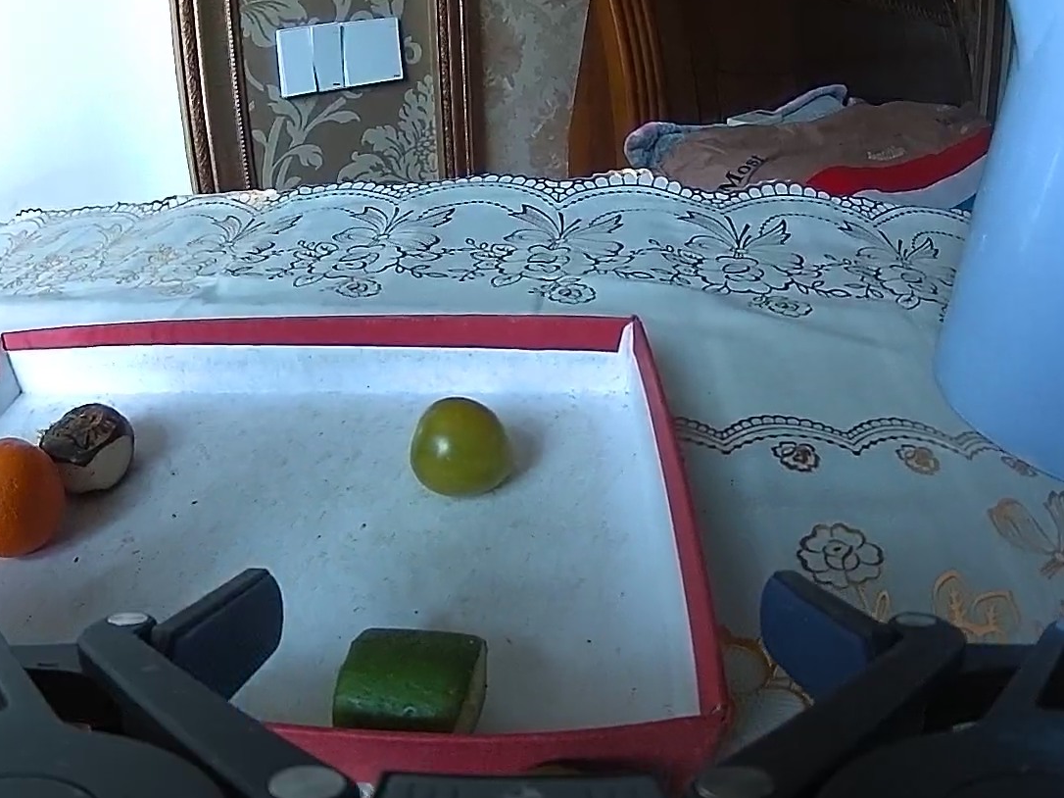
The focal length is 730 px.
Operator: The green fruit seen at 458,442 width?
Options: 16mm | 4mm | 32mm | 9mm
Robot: 32mm
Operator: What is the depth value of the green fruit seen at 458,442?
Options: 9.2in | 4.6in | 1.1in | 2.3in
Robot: 9.2in
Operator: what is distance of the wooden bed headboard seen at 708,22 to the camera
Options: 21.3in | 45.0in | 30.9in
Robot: 45.0in
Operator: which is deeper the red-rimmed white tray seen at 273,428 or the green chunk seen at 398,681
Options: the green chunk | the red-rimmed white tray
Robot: the red-rimmed white tray
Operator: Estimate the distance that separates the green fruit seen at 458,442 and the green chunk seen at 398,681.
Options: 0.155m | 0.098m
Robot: 0.098m
